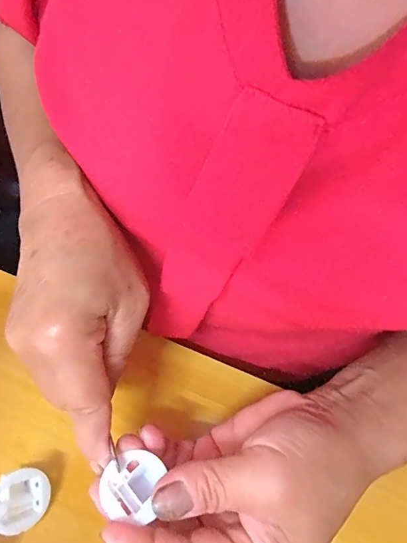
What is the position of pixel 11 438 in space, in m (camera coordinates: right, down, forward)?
(-0.120, 0.105, 0.226)

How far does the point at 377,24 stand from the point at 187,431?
0.732ft

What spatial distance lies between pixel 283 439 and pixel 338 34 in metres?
0.160

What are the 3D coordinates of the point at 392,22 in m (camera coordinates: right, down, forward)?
(0.059, -0.080, 0.139)

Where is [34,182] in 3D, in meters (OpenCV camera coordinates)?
(-0.093, -0.048, 0.203)

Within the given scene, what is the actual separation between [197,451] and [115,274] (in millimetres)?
108

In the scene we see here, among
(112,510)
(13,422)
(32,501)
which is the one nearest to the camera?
(112,510)

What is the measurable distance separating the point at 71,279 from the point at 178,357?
0.410ft

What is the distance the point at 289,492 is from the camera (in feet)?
0.552

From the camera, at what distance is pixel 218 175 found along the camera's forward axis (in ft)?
0.568

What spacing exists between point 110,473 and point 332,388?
12.8 centimetres

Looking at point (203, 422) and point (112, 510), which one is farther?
point (203, 422)

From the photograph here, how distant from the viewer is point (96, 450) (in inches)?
7.26

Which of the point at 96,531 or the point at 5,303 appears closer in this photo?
the point at 96,531

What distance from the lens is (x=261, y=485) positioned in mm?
168

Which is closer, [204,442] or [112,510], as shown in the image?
[112,510]

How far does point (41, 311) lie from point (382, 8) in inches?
6.59

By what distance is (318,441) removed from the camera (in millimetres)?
184

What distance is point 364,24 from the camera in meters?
0.142

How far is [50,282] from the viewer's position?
0.171 metres

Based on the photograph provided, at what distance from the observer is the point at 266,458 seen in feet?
0.566

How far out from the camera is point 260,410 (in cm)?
21.9

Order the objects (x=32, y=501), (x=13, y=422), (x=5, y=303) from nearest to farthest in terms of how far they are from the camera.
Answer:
(x=32, y=501) < (x=13, y=422) < (x=5, y=303)
